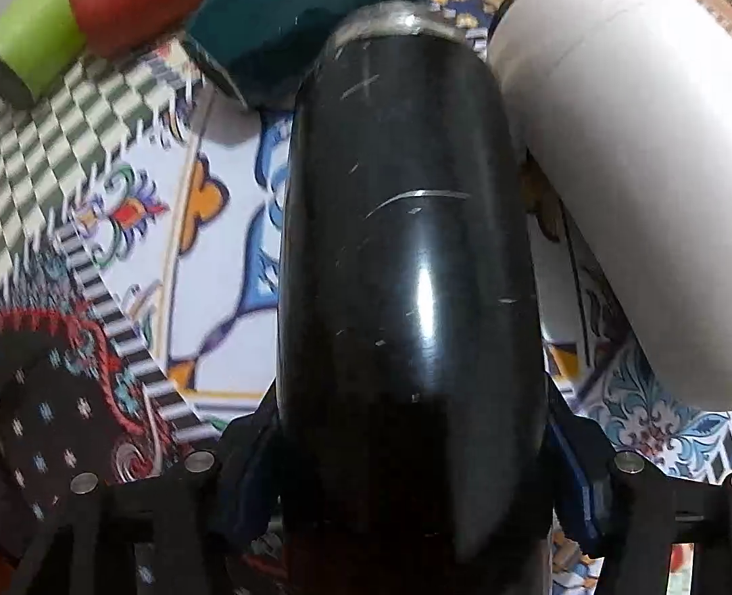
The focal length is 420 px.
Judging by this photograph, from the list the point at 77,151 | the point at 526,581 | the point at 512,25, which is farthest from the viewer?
the point at 77,151

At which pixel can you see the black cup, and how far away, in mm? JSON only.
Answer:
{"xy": [409, 249], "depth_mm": 75}

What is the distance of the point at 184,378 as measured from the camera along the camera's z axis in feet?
0.43

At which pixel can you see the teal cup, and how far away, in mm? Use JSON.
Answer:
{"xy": [308, 6], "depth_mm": 116}

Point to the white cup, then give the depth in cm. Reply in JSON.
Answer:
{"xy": [678, 168], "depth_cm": 7.0}

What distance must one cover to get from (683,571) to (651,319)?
0.356 ft

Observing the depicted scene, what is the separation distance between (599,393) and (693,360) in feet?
0.14

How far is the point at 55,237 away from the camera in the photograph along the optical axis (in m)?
0.15

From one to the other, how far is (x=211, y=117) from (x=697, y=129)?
173 mm

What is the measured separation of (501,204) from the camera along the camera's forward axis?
0.270ft

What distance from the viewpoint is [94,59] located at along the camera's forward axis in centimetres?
18.2

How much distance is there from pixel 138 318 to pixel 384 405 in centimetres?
10.9

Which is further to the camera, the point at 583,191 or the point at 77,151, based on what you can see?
the point at 77,151

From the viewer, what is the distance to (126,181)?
154 mm

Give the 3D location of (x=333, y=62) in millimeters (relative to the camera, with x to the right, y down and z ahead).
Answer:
(-10, -59, 94)

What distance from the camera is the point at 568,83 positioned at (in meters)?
0.09

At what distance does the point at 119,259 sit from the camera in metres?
0.14

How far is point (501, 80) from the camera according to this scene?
109 millimetres

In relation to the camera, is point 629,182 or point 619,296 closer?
point 629,182

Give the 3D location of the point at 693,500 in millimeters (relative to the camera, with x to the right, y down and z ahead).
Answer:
(65, 43, 58)
